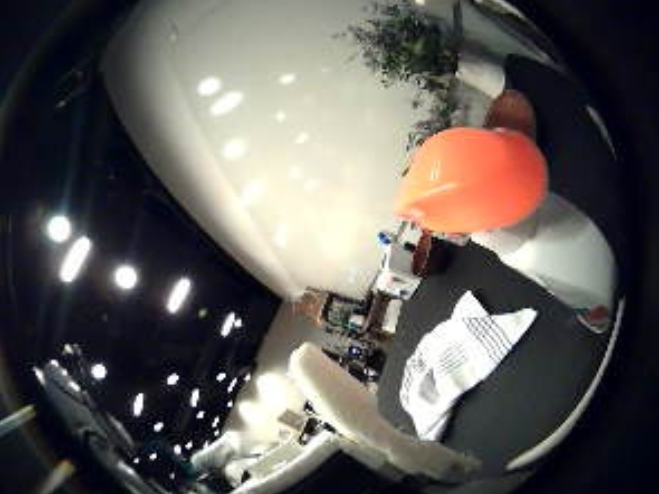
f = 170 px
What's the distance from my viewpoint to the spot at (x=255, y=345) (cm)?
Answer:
around 530.9 cm
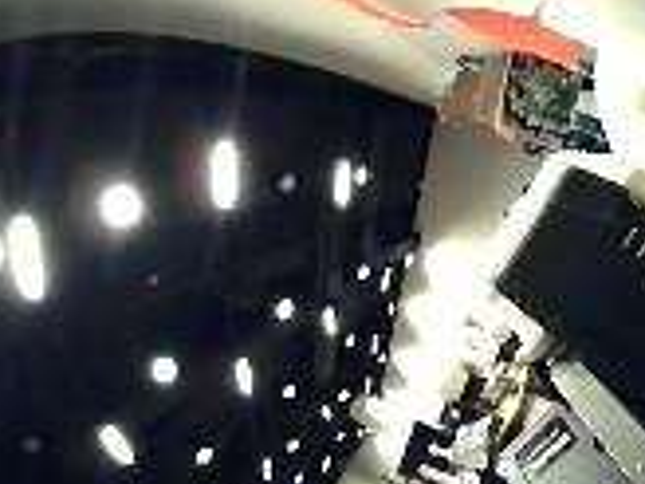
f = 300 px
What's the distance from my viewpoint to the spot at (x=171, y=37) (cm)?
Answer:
around 260.3 cm
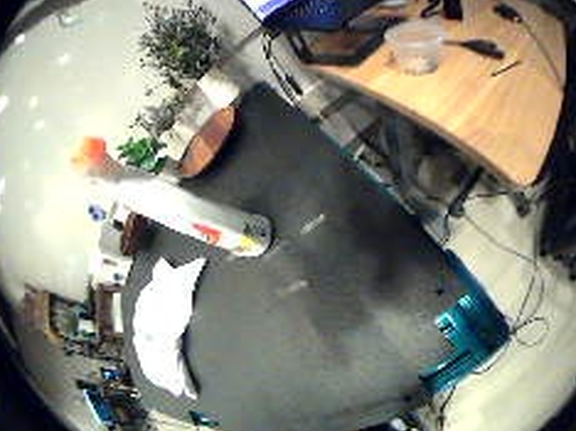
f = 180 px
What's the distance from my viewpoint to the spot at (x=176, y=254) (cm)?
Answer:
around 45.3 cm
